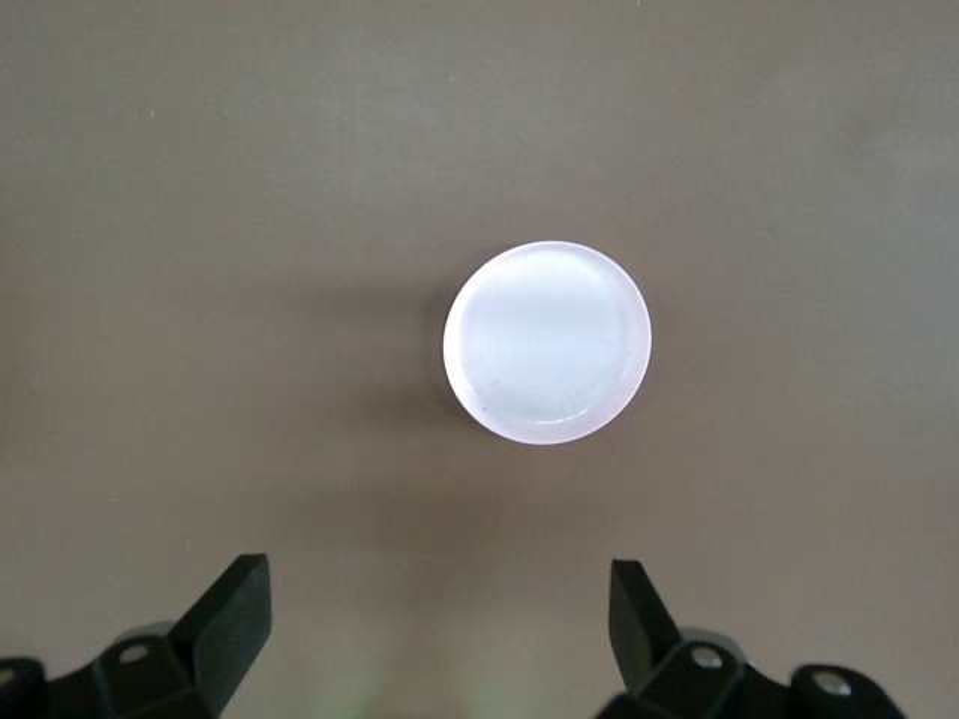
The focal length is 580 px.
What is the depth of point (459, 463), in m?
0.560
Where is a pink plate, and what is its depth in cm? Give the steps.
Position in the image: (546, 342)
Opposite edges: (442, 343), (651, 343)
Span in pixels = 651 - 442 = 209 px
Physical span ≈ 18.6 cm
Distance = focal length * physical span / span in pixels = 580 * 18.6 / 209 = 51.6 cm
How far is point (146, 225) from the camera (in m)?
0.485
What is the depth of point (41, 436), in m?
0.529
